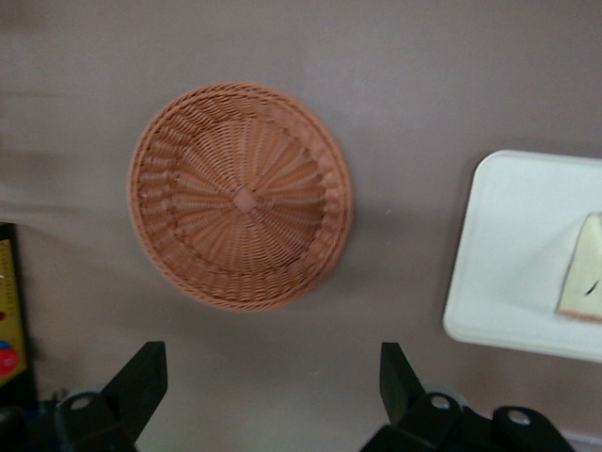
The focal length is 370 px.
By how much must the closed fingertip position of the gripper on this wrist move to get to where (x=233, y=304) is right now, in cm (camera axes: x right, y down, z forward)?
(-8.3, 4.8, 33.2)

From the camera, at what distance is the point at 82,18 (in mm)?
487

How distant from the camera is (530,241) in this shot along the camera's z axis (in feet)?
1.570

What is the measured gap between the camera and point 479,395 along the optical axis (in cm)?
54.3

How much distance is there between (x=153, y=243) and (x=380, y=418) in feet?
1.433

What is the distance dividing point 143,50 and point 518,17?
471 mm

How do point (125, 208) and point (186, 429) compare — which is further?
point (186, 429)

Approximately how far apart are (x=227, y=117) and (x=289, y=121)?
0.288 ft

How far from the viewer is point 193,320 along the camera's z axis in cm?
57.6

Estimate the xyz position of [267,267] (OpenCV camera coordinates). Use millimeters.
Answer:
(-51, 53, 521)

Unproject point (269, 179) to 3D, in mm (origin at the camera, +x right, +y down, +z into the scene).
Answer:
(-46, -69, 493)

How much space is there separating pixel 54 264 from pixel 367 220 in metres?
0.501

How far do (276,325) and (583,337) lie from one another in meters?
0.432

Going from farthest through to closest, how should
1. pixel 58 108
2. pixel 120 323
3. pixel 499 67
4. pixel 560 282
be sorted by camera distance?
pixel 120 323 → pixel 58 108 → pixel 560 282 → pixel 499 67

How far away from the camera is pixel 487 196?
0.472m

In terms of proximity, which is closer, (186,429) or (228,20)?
(228,20)

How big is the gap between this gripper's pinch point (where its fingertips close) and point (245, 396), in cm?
49.3

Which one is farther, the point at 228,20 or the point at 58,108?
the point at 58,108

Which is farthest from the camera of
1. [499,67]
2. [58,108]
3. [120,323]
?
[120,323]

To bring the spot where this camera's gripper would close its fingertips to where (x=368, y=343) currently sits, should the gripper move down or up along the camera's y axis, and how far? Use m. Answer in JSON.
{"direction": "down", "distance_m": 0.116}

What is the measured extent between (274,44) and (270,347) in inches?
17.01

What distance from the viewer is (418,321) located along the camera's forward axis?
0.528 meters

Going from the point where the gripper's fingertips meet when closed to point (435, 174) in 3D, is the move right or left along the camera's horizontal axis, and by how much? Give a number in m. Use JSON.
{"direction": "right", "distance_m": 0.184}

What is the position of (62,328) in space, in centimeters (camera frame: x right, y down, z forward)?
(-40.6, 16.4, 61.1)

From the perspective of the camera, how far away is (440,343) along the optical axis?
0.531m

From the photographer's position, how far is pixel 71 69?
506 mm

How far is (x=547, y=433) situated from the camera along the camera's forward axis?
9.0 centimetres
